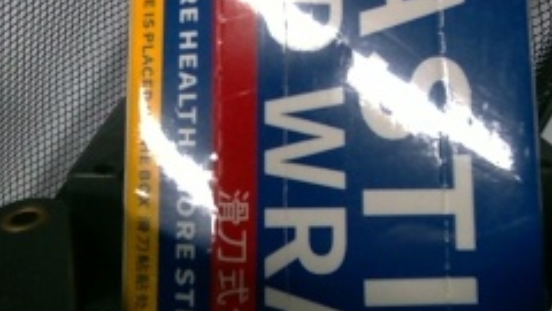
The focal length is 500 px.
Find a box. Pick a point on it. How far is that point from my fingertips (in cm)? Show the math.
Where the fingertips would meet: at (298, 114), depth ~ 11.2 cm
Box: at (332, 206), depth ~ 5.6 cm
Forward = object depth - fingertip depth = 5.6 - 11.2 = -5.6 cm
Right of the fingertips ~ -0.1 cm
Down from the fingertips ~ 0.7 cm
Distance = sqrt(forward**2 + right**2 + down**2) = sqrt((-5.6)**2 + (-0.1)**2 + 0.7**2) = 5.6 cm
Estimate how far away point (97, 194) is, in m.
0.072
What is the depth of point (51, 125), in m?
0.246
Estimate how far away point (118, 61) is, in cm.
24.2
